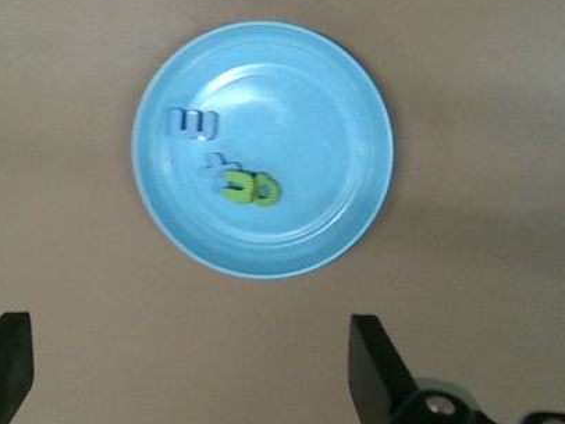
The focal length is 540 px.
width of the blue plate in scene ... 0.200 meters
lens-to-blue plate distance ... 0.427 meters
